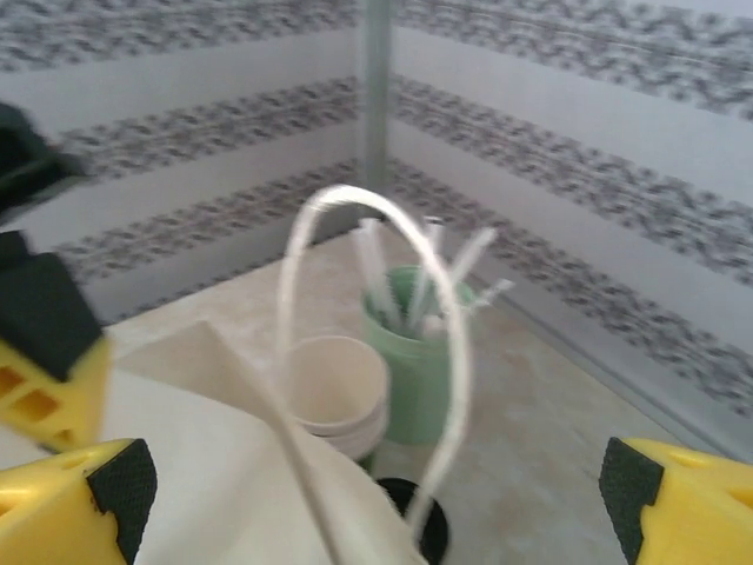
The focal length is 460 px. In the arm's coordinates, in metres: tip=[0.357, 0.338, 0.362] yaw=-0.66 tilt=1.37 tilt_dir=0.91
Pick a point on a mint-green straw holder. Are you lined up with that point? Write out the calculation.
Mint-green straw holder: at (414, 365)
Going straight down, the gripper lands: below the image
Gap right in the image: about 0.036 m
Gap up in the image: about 0.226 m
Image right, in the arm's axes = (cos(yaw), sin(yaw)) = (cos(-0.66), sin(-0.66)) = (0.790, -0.613)
Image up, in the arm's axes = (-sin(yaw), cos(yaw)) = (0.613, 0.790)
Move = gap right * image right + gap up * image up = 0.036 * (0.790, -0.613) + 0.226 * (0.613, 0.790) = (0.167, 0.156) m
Goal = tip + move = (0.357, 0.338) + (0.167, 0.156) = (0.524, 0.494) m
Length of the move = sqrt(0.167^2 + 0.156^2) = 0.229 m
Lined up (within 0.02 m)? 0.229 >= 0.02, so no
